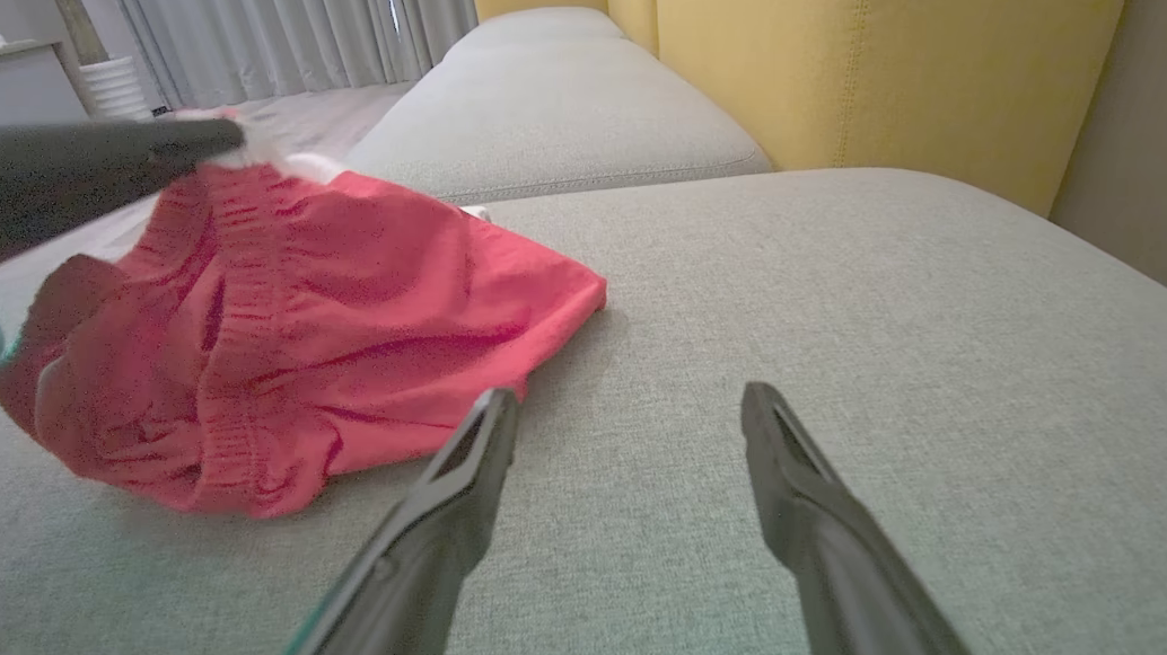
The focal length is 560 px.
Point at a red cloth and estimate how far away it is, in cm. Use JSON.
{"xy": [251, 362], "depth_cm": 18.5}
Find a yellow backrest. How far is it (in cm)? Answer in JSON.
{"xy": [887, 33], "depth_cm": 52.3}
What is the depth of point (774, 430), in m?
0.093
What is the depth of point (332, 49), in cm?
321.0
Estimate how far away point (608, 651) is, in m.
0.160
